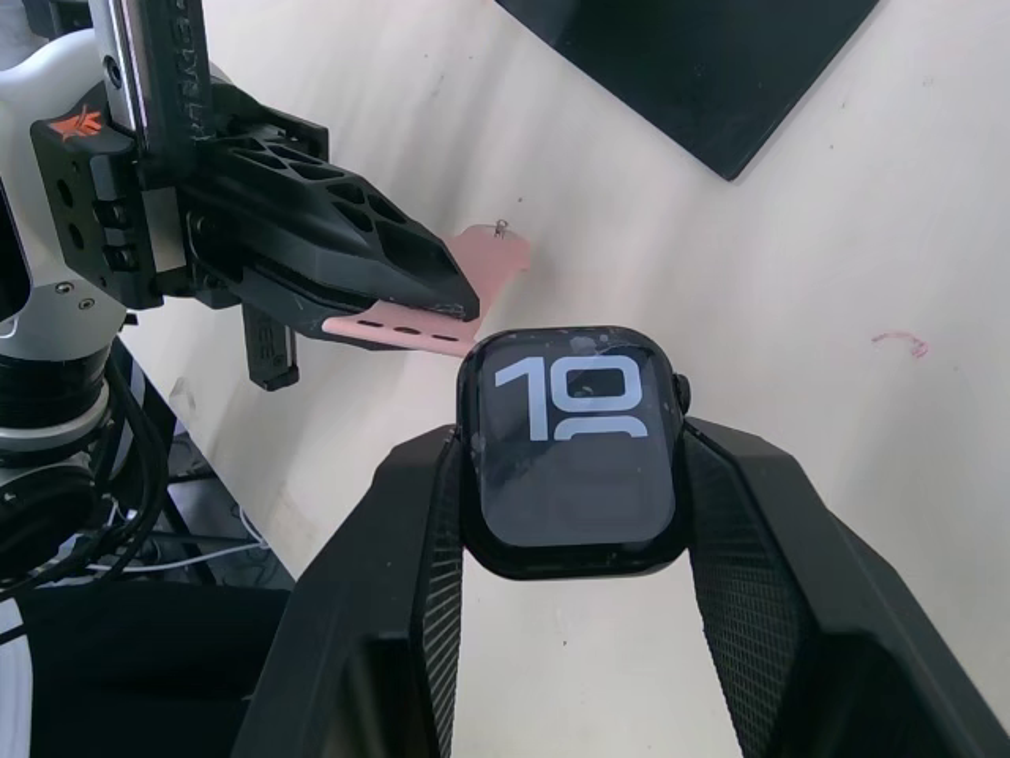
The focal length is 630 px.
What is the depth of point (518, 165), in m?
0.238
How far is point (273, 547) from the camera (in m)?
0.309
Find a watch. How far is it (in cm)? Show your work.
Position in the image: (575, 446)
Edge pixels: (566, 327), (578, 576)
Size in pixels = sqrt((578 - 566)^2 + (576 - 327)^2) = 249 px
Actual size: about 3.8 cm
Depth = focal length * actual size / size in pixels = 630 * 3.8 / 249 = 9.6 cm
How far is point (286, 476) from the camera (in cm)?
31.0
